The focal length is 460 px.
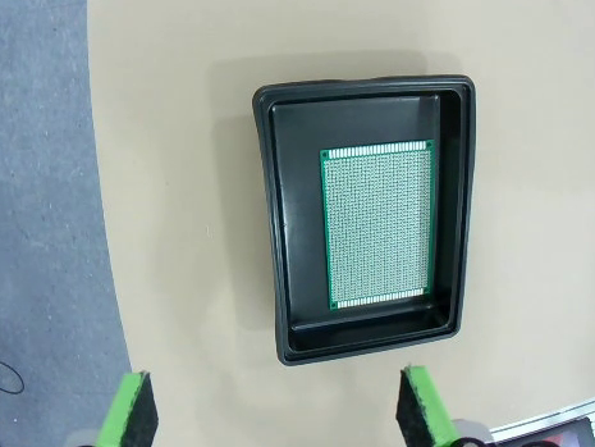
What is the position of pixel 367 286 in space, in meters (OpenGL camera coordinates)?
(0.053, -0.046, -0.338)

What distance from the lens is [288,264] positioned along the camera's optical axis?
31.8 centimetres

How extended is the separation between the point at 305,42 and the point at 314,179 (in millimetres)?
89

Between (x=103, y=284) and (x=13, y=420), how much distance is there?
2.460ft

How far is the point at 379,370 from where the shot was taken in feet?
1.222

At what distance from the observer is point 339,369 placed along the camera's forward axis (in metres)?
0.365

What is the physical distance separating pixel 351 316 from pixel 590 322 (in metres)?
0.270

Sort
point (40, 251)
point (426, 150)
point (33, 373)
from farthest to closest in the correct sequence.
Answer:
point (33, 373)
point (40, 251)
point (426, 150)

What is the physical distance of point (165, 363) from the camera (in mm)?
338

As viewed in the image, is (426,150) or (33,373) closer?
(426,150)

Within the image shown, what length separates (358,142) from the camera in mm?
298

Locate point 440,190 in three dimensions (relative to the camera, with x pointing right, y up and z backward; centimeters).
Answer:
(10.2, 2.4, -31.6)

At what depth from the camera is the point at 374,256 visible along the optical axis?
0.330m

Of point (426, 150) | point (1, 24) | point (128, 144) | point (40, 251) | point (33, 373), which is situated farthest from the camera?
point (33, 373)

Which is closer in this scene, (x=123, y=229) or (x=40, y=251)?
(x=123, y=229)

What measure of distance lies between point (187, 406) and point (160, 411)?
0.024 meters

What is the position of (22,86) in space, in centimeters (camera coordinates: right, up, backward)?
(-69.1, 35.4, -98.9)

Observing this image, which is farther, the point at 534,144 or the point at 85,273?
the point at 85,273

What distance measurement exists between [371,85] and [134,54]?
0.144 meters

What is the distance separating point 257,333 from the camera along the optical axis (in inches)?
13.41

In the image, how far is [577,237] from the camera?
36.0 centimetres

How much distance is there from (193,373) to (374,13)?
0.294 m

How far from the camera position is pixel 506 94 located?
305mm
